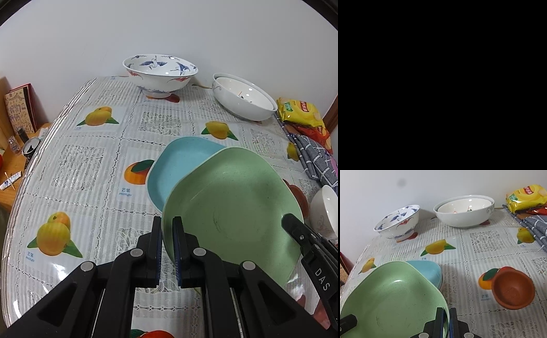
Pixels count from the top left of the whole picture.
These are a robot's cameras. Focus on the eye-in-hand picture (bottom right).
<question>How far away does the little terracotta dish at [514, 289] sit from the point where this was shot? Measure in mm.</question>
<answer>181</answer>
<question>Between pixel [460, 275] and pixel [518, 299], which is nearer the lens?</question>
<answer>pixel [518, 299]</answer>
<question>Identify whichever of pixel [491, 336] and pixel [359, 207] lies farther from the camera.</question>
<answer>pixel [359, 207]</answer>
